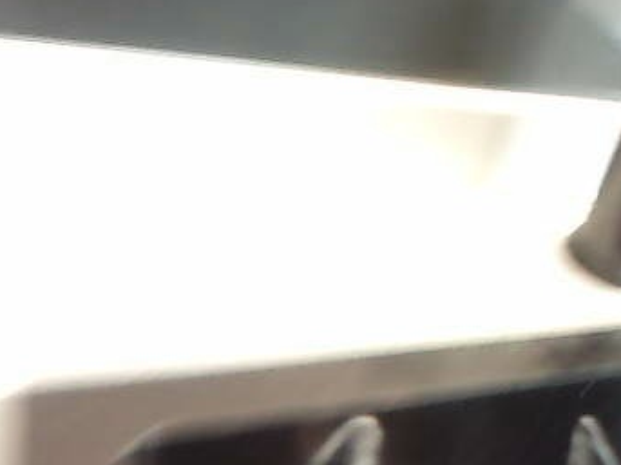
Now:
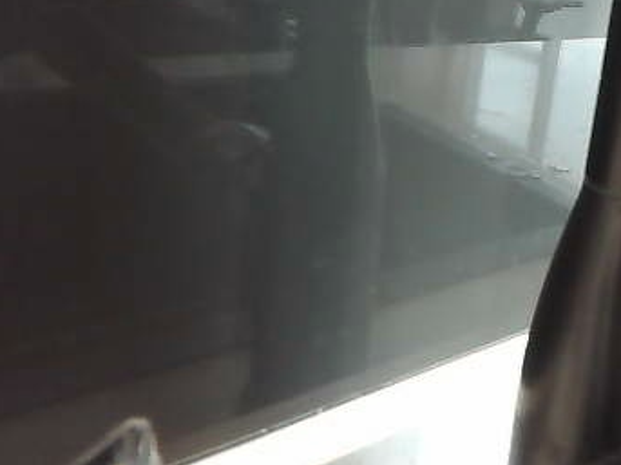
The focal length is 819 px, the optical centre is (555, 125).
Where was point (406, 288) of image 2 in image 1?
[568, 52]
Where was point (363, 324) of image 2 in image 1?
[541, 63]
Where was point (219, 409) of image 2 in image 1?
[462, 77]
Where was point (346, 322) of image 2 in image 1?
[533, 58]
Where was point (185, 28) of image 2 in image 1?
out of view
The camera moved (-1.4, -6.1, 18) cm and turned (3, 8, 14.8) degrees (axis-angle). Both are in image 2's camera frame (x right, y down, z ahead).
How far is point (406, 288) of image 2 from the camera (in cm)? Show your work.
Match in image 1: (568, 52)
Lens distortion: small
With the camera's turn undone = (568, 52) rotated by (-3, -8, -14.8) degrees = (441, 108)
Shift in y = 108 - 288 = -180 px
Pixels from centre = 108 - 125 = -17 px
Depth = (focal length * move down - pixels from centre * move ahead) / shift = (819 * (-6.1) - (-17) * 18) / (-180) = (-4995.9 - (-306)) / (-180) = -4689.9 / (-180) = 26.1 cm
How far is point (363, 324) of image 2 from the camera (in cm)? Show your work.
Match in image 1: (541, 63)
Lens distortion: small
With the camera's turn undone = (541, 63) rotated by (-3, -8, -14.8) degrees = (417, 126)
Shift in y = 126 - 324 = -198 px
Pixels from centre = 126 - 125 = 1 px
Depth = (focal length * move down - pixels from centre * move ahead) / shift = (819 * (-6.1) - 1 * 18) / (-198) = (-4995.9 - 18) / (-198) = -5013.9 / (-198) = 25.3 cm
